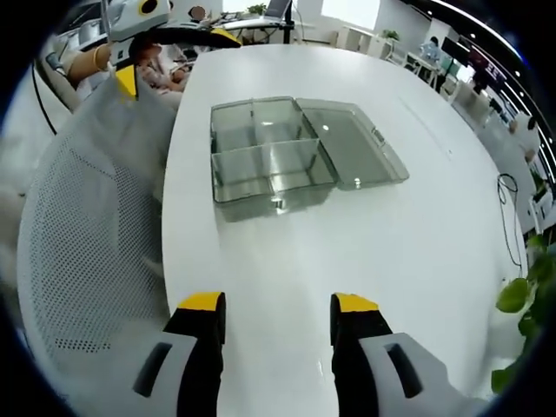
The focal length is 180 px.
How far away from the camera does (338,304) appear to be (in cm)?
8.5

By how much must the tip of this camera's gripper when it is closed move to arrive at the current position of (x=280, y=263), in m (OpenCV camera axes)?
(-0.003, -0.012, 0.048)

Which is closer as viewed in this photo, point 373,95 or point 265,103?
point 265,103

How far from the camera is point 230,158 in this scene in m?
0.172

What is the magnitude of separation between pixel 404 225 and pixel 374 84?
459mm

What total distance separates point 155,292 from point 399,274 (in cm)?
27.3

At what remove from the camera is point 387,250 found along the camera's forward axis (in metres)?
0.181

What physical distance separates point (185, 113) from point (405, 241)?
1.353 ft

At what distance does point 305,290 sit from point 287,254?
39mm

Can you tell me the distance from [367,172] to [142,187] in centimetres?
29.2

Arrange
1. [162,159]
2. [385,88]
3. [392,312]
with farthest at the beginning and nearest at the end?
[385,88] → [162,159] → [392,312]

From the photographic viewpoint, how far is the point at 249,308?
0.153 metres

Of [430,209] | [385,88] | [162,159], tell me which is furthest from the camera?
[385,88]

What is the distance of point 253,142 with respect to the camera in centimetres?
24.1

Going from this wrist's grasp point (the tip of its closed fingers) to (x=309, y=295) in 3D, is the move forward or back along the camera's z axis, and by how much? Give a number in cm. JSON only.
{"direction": "forward", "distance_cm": 3.4}

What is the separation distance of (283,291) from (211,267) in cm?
7.4

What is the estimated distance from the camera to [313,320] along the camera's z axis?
0.149 metres

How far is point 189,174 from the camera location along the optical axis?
0.216 metres

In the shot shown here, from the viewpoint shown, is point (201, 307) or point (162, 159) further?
point (162, 159)

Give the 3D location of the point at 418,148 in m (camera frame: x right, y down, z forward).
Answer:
(0.277, -0.128, 0.270)

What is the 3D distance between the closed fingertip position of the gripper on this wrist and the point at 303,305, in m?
0.044

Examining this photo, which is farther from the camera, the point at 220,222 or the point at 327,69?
the point at 327,69

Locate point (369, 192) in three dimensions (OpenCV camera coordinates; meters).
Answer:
(0.117, -0.026, 0.215)

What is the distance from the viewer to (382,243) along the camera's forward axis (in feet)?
0.607

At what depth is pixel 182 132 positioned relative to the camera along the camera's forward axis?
0.253m

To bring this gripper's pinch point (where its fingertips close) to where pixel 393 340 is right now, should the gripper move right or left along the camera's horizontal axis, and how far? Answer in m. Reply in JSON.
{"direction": "right", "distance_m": 0.041}

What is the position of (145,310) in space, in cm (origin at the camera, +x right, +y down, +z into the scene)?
(-13.4, 9.9, 12.9)
